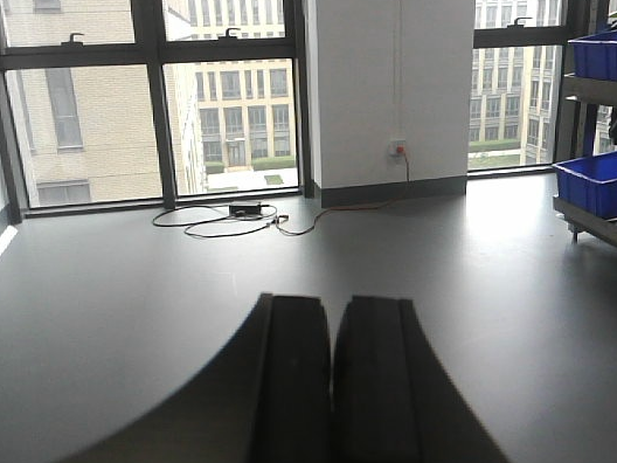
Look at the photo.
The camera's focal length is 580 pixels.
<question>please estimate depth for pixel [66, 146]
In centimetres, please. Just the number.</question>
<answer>322</answer>
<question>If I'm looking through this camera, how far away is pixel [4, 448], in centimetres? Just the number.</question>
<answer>147</answer>
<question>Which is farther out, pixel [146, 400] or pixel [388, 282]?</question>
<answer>pixel [388, 282]</answer>
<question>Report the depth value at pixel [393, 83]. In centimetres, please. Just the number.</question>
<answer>301</answer>
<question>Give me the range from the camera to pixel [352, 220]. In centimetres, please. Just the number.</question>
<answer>292</answer>
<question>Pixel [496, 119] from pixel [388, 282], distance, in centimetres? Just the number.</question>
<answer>175</answer>
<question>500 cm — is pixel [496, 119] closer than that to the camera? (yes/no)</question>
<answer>Yes.</answer>
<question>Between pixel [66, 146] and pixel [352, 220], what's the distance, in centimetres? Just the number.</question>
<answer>165</answer>
